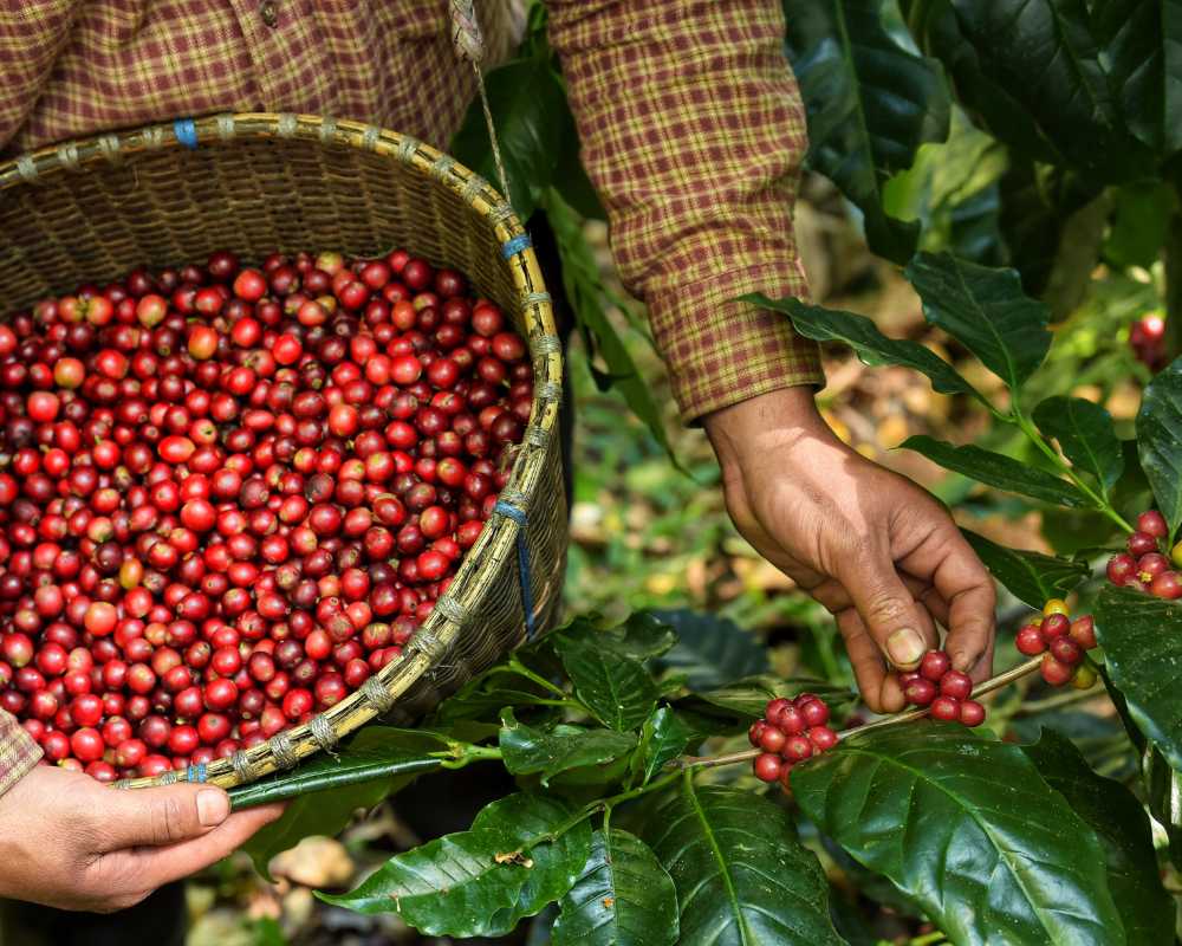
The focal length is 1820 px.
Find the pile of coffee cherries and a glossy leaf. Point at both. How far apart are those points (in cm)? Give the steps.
Pile of coffee cherries: pixel (790, 736), depth: about 69.8 cm
Glossy leaf: pixel (599, 323), depth: about 90.6 cm
Gap in the image plane: about 18.9 cm
Depth gap = 90.6 - 69.8 = 20.8 cm
Distance = sqrt(gap in the image plane^2 + depth gap^2) = sqrt(18.9^2 + 20.8^2) = 28.1 cm
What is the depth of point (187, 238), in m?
0.906
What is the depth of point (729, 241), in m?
0.784
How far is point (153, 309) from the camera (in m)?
0.906
